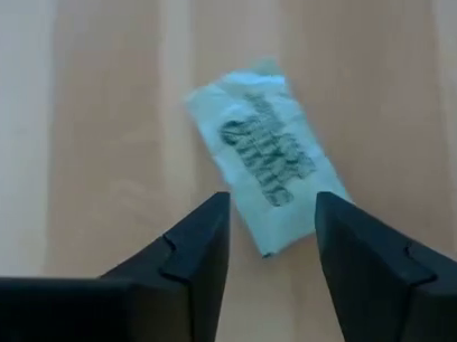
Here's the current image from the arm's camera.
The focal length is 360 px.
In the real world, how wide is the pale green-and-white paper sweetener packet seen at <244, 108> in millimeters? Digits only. 33
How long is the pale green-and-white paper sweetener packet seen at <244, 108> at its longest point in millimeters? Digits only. 61
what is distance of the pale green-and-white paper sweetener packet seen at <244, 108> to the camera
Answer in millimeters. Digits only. 125
